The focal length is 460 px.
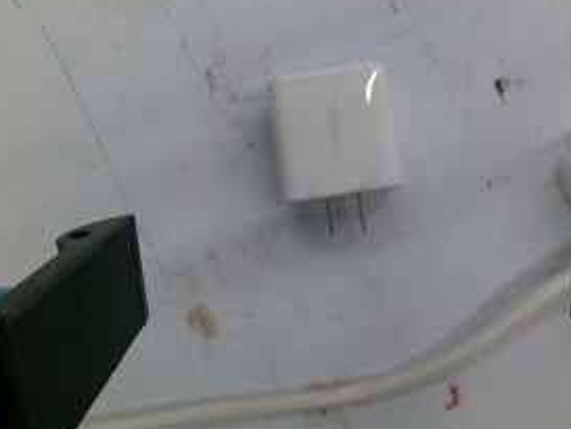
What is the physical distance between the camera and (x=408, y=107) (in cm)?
19.5

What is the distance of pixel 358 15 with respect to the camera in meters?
0.199

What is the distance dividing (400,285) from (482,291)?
0.115 ft

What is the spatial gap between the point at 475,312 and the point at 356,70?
11.3 cm

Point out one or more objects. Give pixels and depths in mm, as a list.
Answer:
- white wall charger (335, 132): 169 mm

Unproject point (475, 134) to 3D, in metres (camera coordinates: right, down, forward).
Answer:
(0.083, -0.034, 0.192)

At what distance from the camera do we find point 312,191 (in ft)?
0.556

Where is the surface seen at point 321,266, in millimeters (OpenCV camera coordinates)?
(16, 23, 196)

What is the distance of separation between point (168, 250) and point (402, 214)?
10.3cm

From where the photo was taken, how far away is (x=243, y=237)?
0.654 feet

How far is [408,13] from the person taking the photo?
0.645 feet

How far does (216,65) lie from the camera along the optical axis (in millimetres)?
203

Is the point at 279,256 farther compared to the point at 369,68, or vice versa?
the point at 279,256

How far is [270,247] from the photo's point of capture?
19.8 centimetres

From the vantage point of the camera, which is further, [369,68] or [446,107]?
[446,107]

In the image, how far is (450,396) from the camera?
7.41 inches

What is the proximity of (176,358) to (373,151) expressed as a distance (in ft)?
0.400
